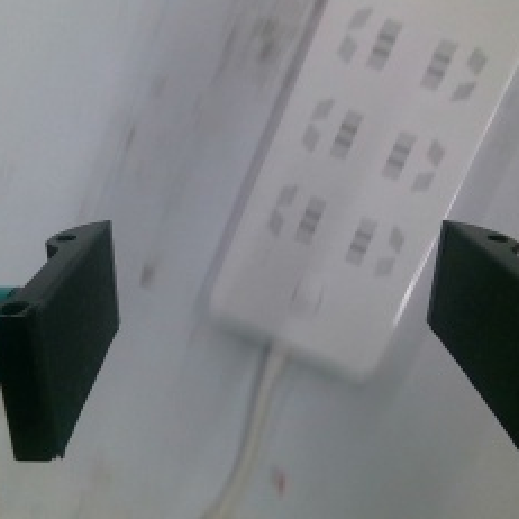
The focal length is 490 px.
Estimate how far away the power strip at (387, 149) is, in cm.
21.5
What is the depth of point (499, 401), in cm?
8.8
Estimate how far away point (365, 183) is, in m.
0.22
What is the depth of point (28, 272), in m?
0.28
